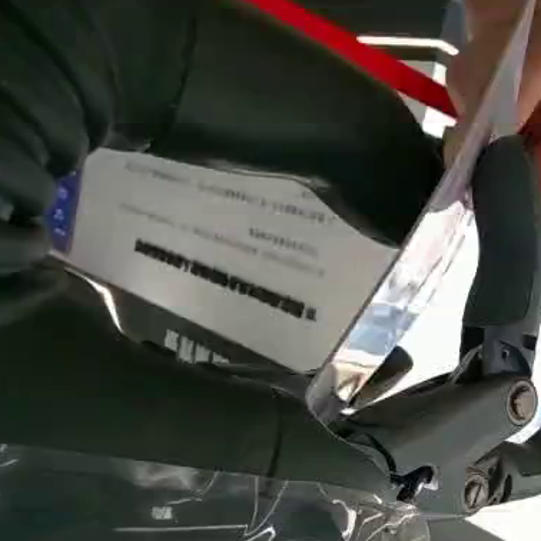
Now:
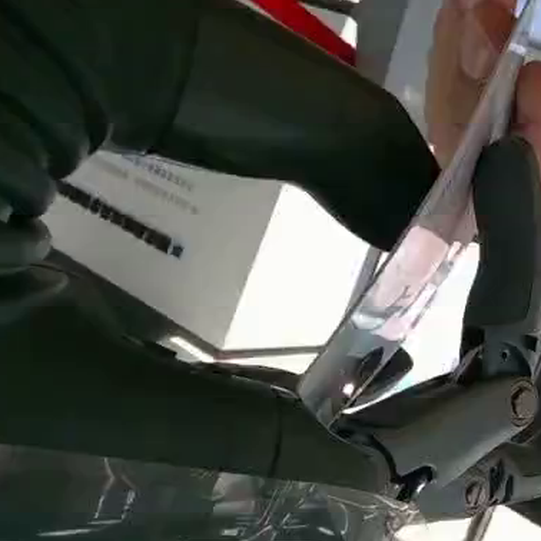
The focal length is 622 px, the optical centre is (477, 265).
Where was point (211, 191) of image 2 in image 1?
[333, 252]
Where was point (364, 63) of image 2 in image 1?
hidden
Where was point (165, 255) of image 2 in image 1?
[301, 319]
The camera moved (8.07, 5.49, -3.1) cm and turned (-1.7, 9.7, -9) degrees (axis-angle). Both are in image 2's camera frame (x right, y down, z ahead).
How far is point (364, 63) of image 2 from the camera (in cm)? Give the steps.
Same point in image 1: hidden, so can't triangulate
Estimated depth: about 118.5 cm
